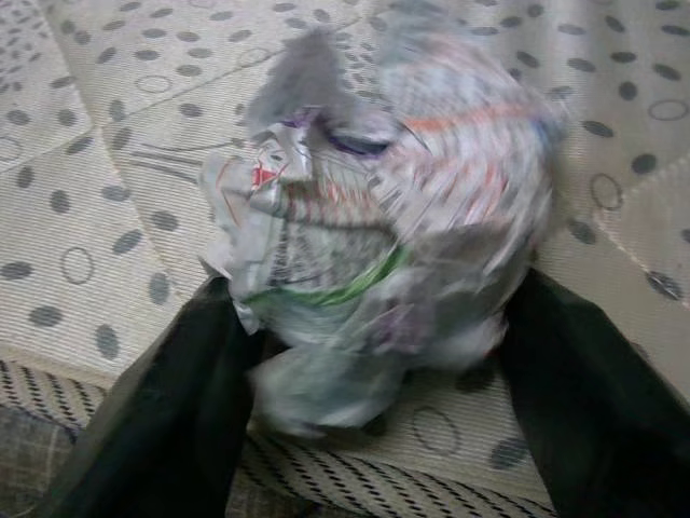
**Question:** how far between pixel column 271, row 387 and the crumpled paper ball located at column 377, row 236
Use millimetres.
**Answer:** roughly 34 millimetres

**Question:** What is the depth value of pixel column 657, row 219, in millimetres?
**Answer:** roughly 106 millimetres

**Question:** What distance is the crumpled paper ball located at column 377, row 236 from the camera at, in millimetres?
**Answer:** roughly 77 millimetres

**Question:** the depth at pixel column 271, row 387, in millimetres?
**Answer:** roughly 80 millimetres

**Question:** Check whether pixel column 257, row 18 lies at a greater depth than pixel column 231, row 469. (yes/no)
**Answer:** yes

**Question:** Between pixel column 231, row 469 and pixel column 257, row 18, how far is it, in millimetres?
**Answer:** roughly 138 millimetres

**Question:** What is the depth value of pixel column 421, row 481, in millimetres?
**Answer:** roughly 80 millimetres

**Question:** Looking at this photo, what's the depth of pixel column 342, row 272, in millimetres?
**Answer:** roughly 75 millimetres

